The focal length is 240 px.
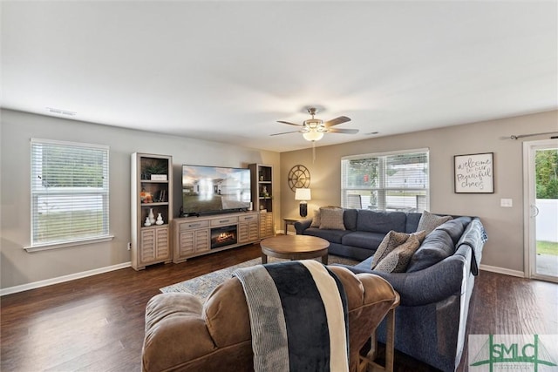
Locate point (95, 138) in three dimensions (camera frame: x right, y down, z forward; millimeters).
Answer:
(-2933, -752, 3756)

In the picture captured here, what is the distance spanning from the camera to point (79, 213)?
11.8 feet

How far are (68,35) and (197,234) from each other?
11.3 ft

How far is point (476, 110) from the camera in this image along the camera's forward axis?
10.6 feet

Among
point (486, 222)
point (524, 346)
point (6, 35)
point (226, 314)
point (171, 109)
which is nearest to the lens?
point (226, 314)

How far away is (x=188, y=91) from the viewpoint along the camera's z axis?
2.57m

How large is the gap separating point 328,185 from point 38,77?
202 inches

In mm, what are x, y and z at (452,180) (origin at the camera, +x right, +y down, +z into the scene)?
(3015, -91, 4074)

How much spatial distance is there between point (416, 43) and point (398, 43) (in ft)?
0.46

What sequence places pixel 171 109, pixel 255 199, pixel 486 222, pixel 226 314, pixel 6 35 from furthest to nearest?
pixel 255 199 > pixel 486 222 > pixel 171 109 > pixel 6 35 > pixel 226 314

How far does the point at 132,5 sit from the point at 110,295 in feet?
10.3

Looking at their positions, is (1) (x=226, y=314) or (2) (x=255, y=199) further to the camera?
(2) (x=255, y=199)

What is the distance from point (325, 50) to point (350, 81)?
628mm

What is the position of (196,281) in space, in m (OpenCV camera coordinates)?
(-1.17, 1.36, 3.34)

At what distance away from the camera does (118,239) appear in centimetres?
397

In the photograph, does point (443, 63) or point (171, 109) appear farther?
point (171, 109)

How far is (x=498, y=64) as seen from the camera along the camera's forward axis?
6.64 feet

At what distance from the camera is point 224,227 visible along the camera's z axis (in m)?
5.05

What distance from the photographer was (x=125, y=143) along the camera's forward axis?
4.07m

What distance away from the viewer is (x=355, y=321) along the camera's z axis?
3.50 ft

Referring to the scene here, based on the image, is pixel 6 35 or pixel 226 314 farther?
pixel 6 35

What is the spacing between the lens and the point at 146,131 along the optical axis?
4.29 m

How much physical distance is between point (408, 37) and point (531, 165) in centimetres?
335
